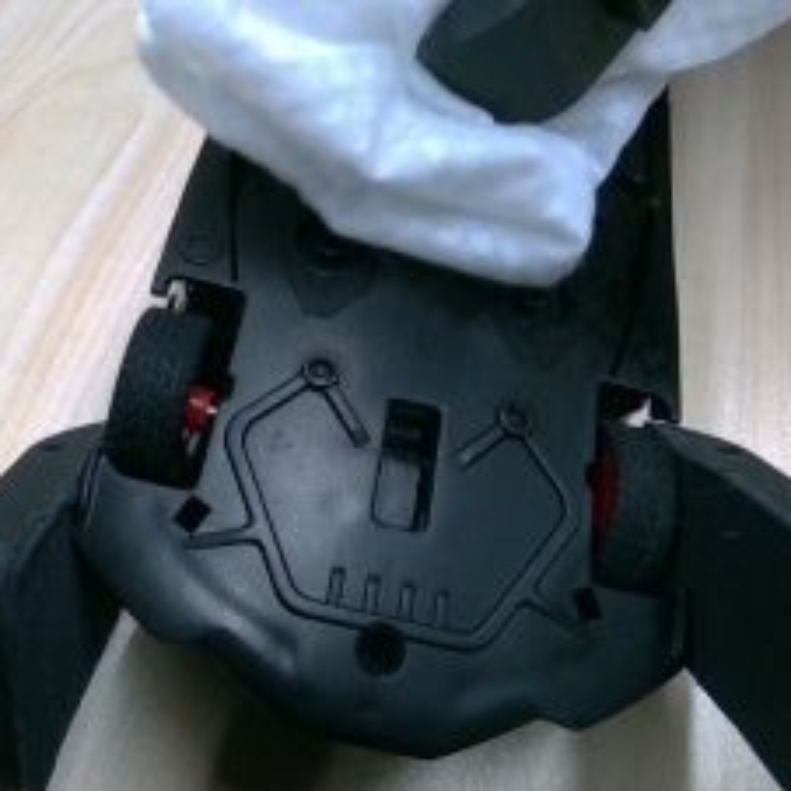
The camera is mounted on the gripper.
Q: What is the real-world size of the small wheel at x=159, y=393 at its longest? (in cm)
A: 1.9 cm.
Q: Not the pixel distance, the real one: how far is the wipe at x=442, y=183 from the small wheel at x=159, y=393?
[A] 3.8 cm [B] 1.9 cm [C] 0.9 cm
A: A
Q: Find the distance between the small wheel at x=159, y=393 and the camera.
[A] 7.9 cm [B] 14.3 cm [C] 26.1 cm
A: A
